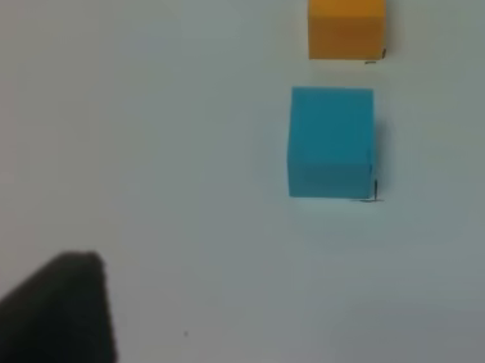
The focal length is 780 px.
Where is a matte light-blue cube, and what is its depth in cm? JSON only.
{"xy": [332, 118], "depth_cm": 37.3}
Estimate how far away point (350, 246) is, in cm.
38.0
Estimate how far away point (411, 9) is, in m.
0.464
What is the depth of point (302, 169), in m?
0.368
